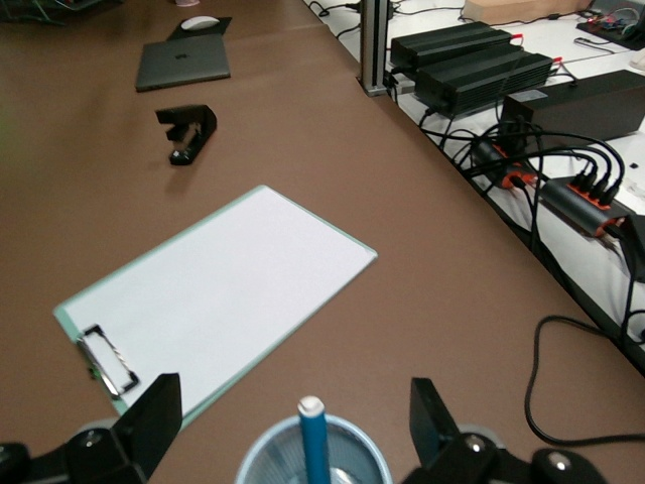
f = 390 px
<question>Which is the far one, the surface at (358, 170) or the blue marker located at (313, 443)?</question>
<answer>The surface at (358, 170).</answer>
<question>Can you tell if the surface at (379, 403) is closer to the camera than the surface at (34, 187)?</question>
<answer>Yes.</answer>
